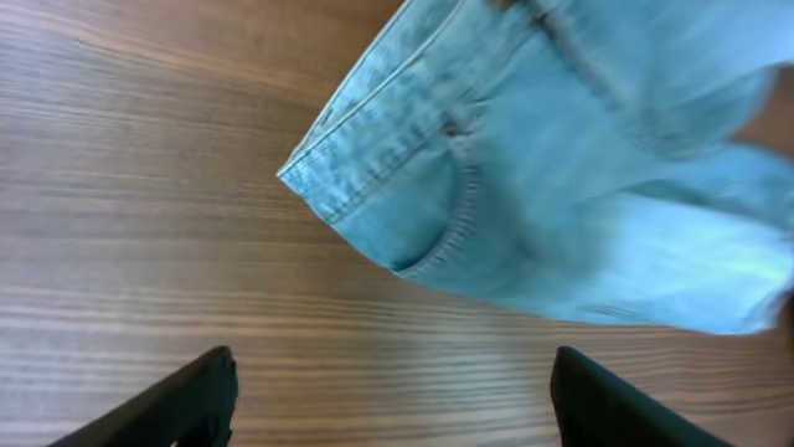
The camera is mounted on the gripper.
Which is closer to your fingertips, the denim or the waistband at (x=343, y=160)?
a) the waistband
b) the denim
a) the waistband
